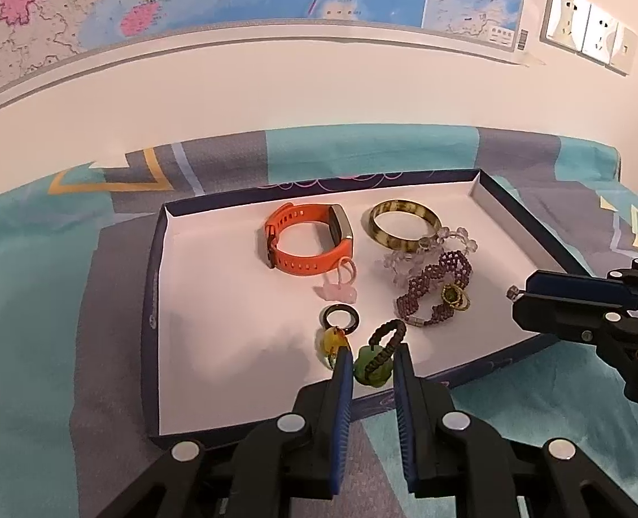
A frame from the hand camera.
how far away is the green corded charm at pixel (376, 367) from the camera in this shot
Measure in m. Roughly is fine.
0.12 meters.
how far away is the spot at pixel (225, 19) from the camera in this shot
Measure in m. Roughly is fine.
0.25 meters.
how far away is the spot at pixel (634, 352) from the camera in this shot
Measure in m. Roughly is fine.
0.08 meters.
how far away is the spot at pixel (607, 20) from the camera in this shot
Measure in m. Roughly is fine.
0.28 meters.
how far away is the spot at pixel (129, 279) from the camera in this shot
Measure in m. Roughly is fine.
0.23 meters.
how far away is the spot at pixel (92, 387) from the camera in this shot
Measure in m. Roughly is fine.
0.17 meters.
